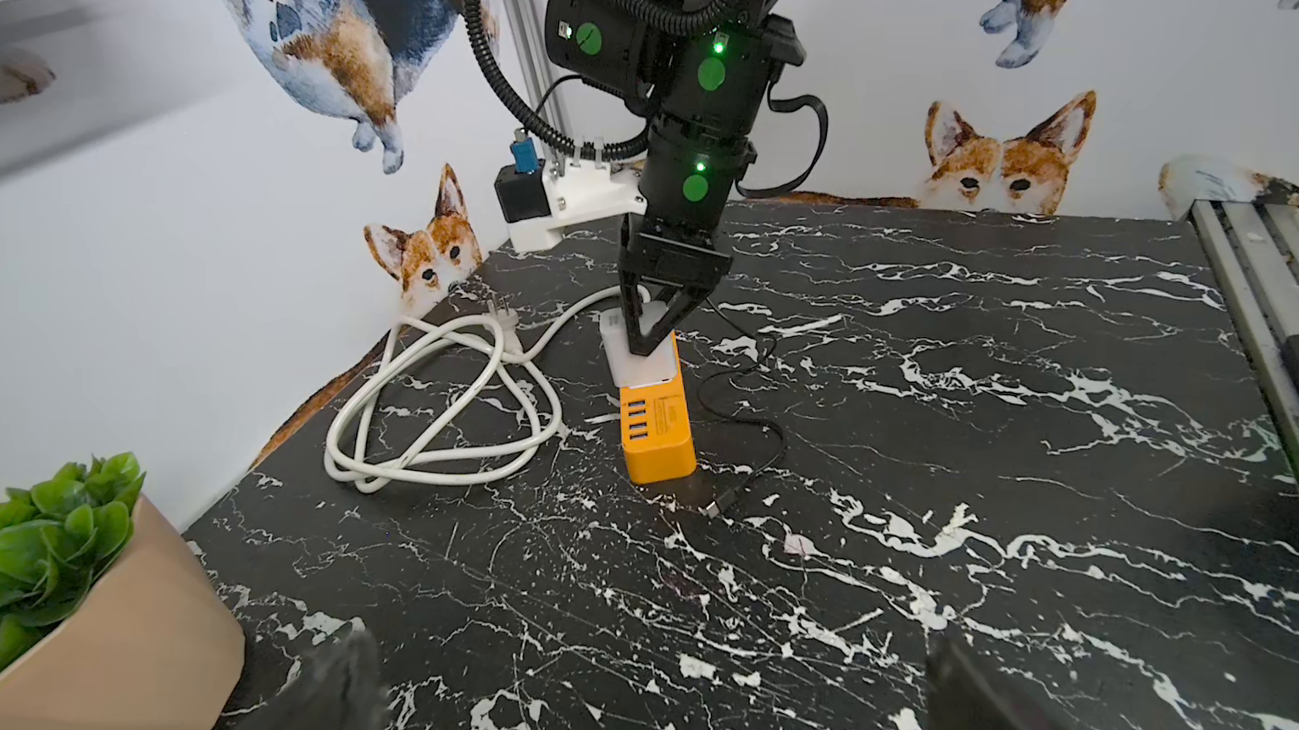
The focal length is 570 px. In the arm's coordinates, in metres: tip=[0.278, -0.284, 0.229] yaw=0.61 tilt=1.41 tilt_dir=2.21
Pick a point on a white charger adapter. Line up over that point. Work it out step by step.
White charger adapter: at (635, 360)
Where the gripper would land: below the picture
Offset right in the picture ~ -0.041 m
Offset up in the picture ~ 0.286 m
Picture right, in the arm's axes = (cos(yaw), sin(yaw)) = (cos(0.61), sin(0.61)) = (0.820, 0.573)
Picture up, in the arm's axes = (-sin(yaw), cos(yaw)) = (-0.573, 0.820)
Move = offset right * picture right + offset up * picture up = -0.041 * (0.820, 0.573) + 0.286 * (-0.573, 0.820) = (-0.197, 0.211) m
New position = tip + move = (0.278, -0.284) + (-0.197, 0.211) = (0.081, -0.073) m
Length of the move = sqrt((-0.197)**2 + 0.211**2) = 0.289 m
Lined up already (within 0.02 m)? 0.289 >= 0.02, so no
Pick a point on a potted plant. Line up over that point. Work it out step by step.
Potted plant: at (76, 671)
Where the gripper would land: below the picture
Offset right in the picture ~ -0.279 m
Offset up in the picture ~ 0.077 m
Picture right, in the arm's axes = (cos(yaw), sin(yaw)) = (cos(0.61), sin(0.61)) = (0.820, 0.573)
Picture up, in the arm's axes = (-sin(yaw), cos(yaw)) = (-0.573, 0.820)
Move = offset right * picture right + offset up * picture up = -0.279 * (0.820, 0.573) + 0.077 * (-0.573, 0.820) = (-0.273, -0.097) m
New position = tip + move = (0.278, -0.284) + (-0.273, -0.097) = (0.005, -0.381) m
Length of the move = sqrt((-0.273)**2 + (-0.097)**2) = 0.290 m
Lined up already (within 0.02 m)? 0.290 >= 0.02, so no
